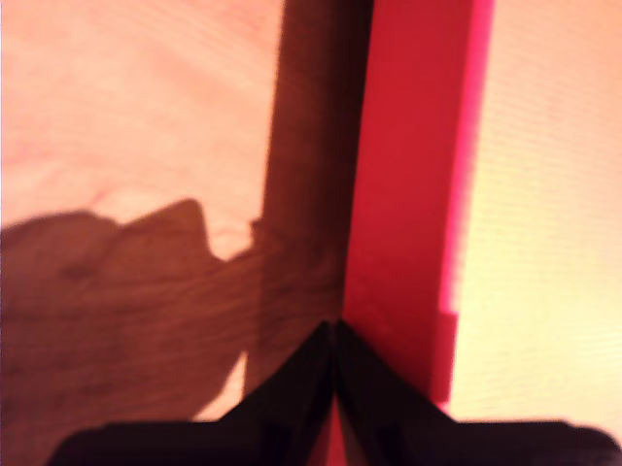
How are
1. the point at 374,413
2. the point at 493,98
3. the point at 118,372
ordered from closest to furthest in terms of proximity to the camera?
the point at 374,413, the point at 118,372, the point at 493,98

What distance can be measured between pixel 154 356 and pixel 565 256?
0.158 meters

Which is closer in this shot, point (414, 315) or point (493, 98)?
point (414, 315)

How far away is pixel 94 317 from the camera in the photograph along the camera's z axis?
0.111 m

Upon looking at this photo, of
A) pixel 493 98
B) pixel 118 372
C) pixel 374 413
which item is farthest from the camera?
pixel 493 98

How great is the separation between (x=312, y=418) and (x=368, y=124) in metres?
0.081

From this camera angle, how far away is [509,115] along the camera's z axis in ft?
0.515

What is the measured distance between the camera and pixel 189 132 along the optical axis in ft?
0.410

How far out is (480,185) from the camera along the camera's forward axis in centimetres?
15.4

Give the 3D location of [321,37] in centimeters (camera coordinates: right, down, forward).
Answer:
(0.0, -7.5, 16.1)

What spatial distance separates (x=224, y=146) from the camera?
134 millimetres

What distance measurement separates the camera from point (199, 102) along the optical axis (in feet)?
0.417

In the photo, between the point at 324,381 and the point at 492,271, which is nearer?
the point at 324,381

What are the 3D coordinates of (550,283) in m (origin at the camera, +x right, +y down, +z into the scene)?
(0.091, 0.017, 0.176)

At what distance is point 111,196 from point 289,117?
0.222ft

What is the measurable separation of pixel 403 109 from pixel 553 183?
0.303ft

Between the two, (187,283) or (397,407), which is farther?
(187,283)

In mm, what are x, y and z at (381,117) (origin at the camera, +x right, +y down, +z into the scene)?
(16, -34, 121)

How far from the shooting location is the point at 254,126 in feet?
0.465

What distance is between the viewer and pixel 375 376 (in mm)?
95

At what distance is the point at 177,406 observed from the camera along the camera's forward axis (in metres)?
0.130

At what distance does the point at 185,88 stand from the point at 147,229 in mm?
41

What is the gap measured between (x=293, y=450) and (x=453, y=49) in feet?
0.287
